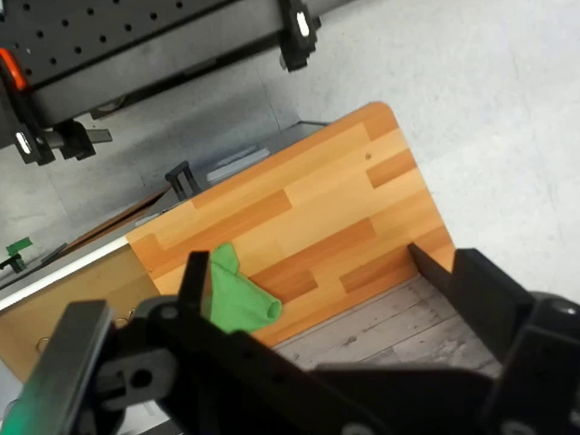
[request] What's the depth of the towel at <243, 299> in this frame?
[A] 1224 millimetres
[B] 2622 millimetres
[C] 267 millimetres
[D] 572 millimetres
[reply] D
[request] What's the depth of pixel <260, 376> in this frame?
[A] 83 millimetres
[B] 41 millimetres
[reply] A
[request] What's the depth of pixel <17, 328> in this frame?
[A] 479 millimetres
[B] 717 millimetres
[C] 1607 millimetres
[D] 1073 millimetres
[reply] B
[request] What's the depth of pixel <322, 170> in this frame?
[A] 578 millimetres
[B] 268 millimetres
[reply] A
